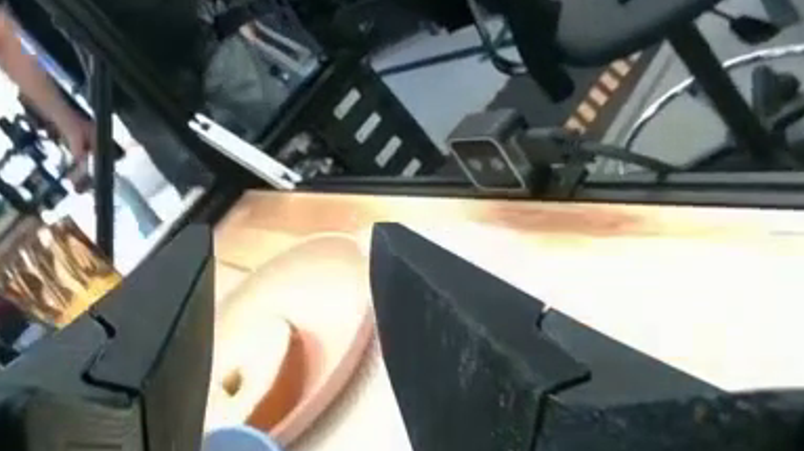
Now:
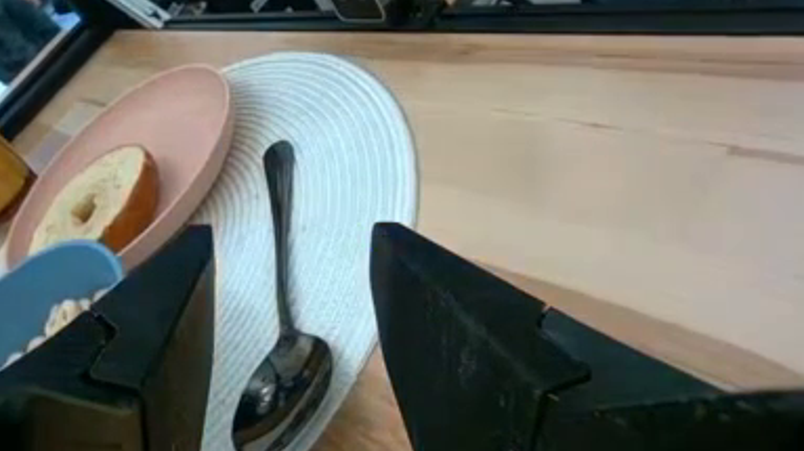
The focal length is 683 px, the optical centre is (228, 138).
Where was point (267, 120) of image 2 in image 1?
hidden
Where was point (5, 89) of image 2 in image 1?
[143, 247]
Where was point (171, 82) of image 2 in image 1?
[309, 250]
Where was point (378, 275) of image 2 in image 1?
on the gripper
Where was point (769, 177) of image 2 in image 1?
out of view
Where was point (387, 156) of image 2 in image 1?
hidden
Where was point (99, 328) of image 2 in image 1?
on the gripper
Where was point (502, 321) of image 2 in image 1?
on the gripper
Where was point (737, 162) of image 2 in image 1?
out of view
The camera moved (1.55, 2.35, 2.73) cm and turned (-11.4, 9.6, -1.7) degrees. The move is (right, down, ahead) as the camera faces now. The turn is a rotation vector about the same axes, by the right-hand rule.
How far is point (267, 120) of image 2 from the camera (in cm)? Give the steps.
Match in image 1: hidden, so can't triangulate
Estimated depth: about 46.5 cm
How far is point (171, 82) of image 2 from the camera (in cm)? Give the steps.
Match in image 1: (309, 250)
Lens distortion: small
Without the rotation = (309, 250) rotated by (11.4, -9.6, 1.7) degrees = (192, 113)
Disparity in y = 113 - 82 = 31 px
Pixels from centre = 113 - 138 = -25 px
Depth = (focal length * move down - pixels from centre * move ahead) / disparity = (683 * 2.35 - (-25) * 2.73) / 31 = (1605.05 - (-68.25)) / 31 = 1673.3 / 31 = 54.0 cm
